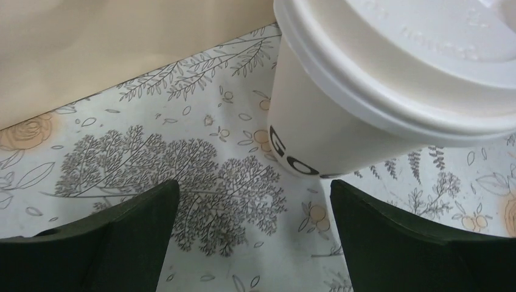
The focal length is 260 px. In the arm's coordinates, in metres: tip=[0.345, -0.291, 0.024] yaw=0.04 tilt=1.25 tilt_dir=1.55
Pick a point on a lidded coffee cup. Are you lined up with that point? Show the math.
Lidded coffee cup: at (316, 121)
Where the gripper would land, going straight down: (252, 187)
Gap right in the picture ≈ 0.013 m
Gap up in the picture ≈ 0.006 m
Picture right, in the arm's axes = (cos(yaw), sin(yaw)) = (cos(0.04), sin(0.04)) = (0.999, 0.040)
Picture up, in the arm's axes = (-sin(yaw), cos(yaw)) = (-0.040, 0.999)
Move = gap right * picture right + gap up * picture up = 0.013 * (0.999, 0.040) + 0.006 * (-0.040, 0.999) = (0.013, 0.007) m
Target = tip + move = (0.345, -0.291) + (0.013, 0.007) = (0.358, -0.284) m
Distance to move = sqrt(0.013^2 + 0.007^2) = 0.015 m
Lined up (within 0.02 m)? 0.015 < 0.02, so yes
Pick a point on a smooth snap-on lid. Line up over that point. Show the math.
Smooth snap-on lid: at (426, 55)
Where the gripper would land, going straight down: (252, 187)
Gap right in the picture ≈ 0.023 m
Gap up in the picture ≈ 0.004 m
Picture right, in the arm's axes = (cos(yaw), sin(yaw)) = (cos(0.04), sin(0.04)) = (0.999, 0.040)
Picture up, in the arm's axes = (-sin(yaw), cos(yaw)) = (-0.040, 0.999)
Move = gap right * picture right + gap up * picture up = 0.023 * (0.999, 0.040) + 0.004 * (-0.040, 0.999) = (0.023, 0.005) m
Target = tip + move = (0.345, -0.291) + (0.023, 0.005) = (0.368, -0.286) m
Distance to move = sqrt(0.023^2 + 0.005^2) = 0.024 m
Lined up to begin with (within 0.02 m)? 0.024 >= 0.02, so no
